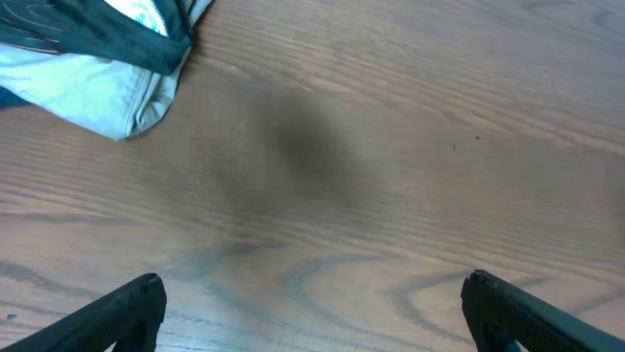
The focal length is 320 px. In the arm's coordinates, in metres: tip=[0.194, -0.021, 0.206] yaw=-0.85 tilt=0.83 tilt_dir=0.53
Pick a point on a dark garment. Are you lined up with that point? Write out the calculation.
Dark garment: at (46, 25)
Where the gripper would land, going straight down: (265, 291)
Error right in the picture ≈ -0.196 m
Error up in the picture ≈ 0.201 m
Picture right, in the arm's axes = (cos(yaw), sin(yaw)) = (cos(-0.85), sin(-0.85)) = (0.660, -0.751)
Picture up, in the arm's axes = (-sin(yaw), cos(yaw)) = (0.751, 0.660)
Move = error right × picture right + error up × picture up = -0.196 × (0.660, -0.751) + 0.201 × (0.751, 0.660) = (0.022, 0.280) m
New position = tip + move = (0.194, -0.021) + (0.022, 0.280) = (0.216, 0.259) m
Length of the move = √(0.022² + 0.280²) = 0.281 m
Lined up (within 0.02 m)? 0.281 ≥ 0.02, so no
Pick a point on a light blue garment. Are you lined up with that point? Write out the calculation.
Light blue garment: at (111, 97)
Where the gripper would land, going straight down: (265, 291)
Error right in the picture ≈ -0.148 m
Error up in the picture ≈ 0.158 m
Picture right, in the arm's axes = (cos(yaw), sin(yaw)) = (cos(-0.85), sin(-0.85)) = (0.660, -0.751)
Picture up, in the arm's axes = (-sin(yaw), cos(yaw)) = (0.751, 0.660)
Move = error right × picture right + error up × picture up = -0.148 × (0.660, -0.751) + 0.158 × (0.751, 0.660) = (0.021, 0.215) m
New position = tip + move = (0.194, -0.021) + (0.021, 0.215) = (0.215, 0.194) m
Length of the move = √(0.021² + 0.215²) = 0.216 m
Lined up (within 0.02 m)? 0.216 ≥ 0.02, so no
